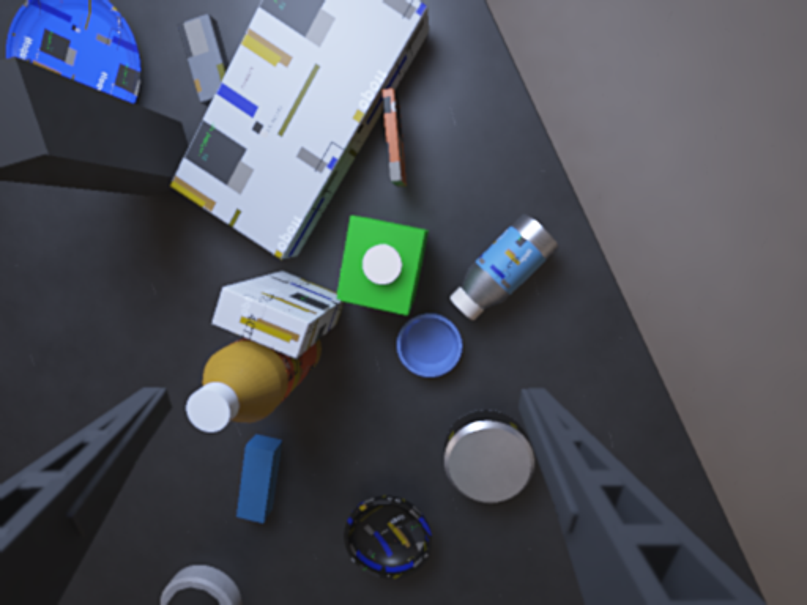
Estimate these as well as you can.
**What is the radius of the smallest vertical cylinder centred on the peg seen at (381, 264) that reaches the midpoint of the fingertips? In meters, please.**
0.029

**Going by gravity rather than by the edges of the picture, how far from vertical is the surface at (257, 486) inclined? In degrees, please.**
90

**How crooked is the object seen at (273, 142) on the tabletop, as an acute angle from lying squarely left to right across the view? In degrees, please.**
57

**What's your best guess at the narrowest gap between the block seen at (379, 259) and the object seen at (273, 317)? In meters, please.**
0.012

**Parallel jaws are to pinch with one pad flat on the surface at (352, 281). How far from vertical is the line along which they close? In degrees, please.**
0

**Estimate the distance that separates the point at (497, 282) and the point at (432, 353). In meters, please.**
0.102

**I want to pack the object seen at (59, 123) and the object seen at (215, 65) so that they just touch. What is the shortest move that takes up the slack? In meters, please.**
0.031

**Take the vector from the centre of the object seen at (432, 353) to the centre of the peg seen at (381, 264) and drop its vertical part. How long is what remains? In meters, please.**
0.090

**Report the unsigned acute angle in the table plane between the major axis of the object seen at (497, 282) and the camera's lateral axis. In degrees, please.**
47

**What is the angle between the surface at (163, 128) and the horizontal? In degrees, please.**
90

